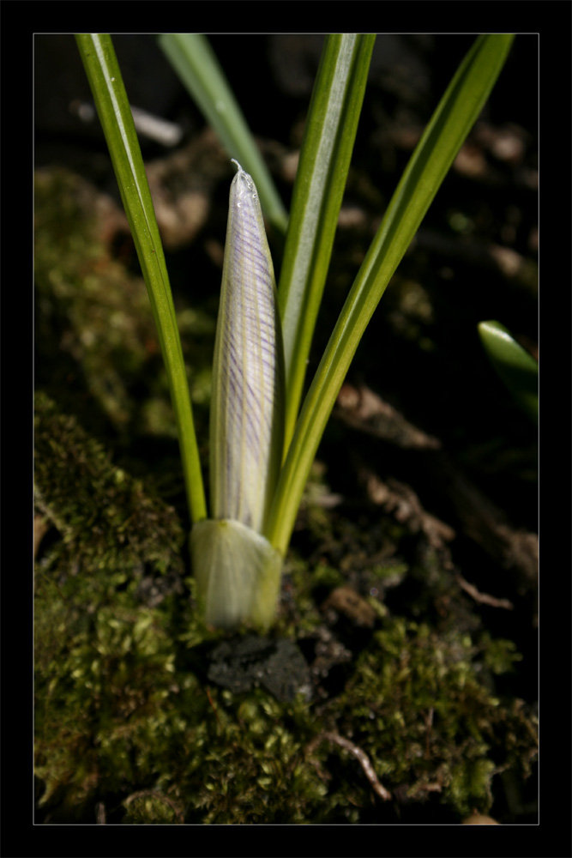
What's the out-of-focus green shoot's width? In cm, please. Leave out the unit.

0.4

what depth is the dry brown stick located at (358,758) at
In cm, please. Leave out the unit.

8.0

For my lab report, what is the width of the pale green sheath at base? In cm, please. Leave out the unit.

1.1

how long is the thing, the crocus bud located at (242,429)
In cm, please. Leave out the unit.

5.0

